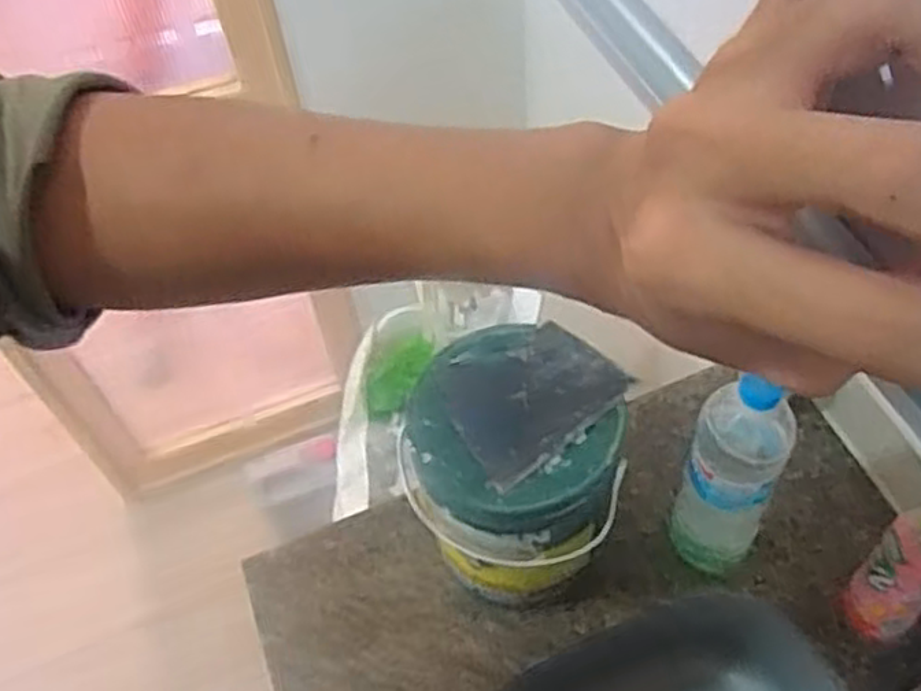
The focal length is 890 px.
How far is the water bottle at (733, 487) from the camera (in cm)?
78.5
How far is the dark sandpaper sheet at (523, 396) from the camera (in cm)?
74.4
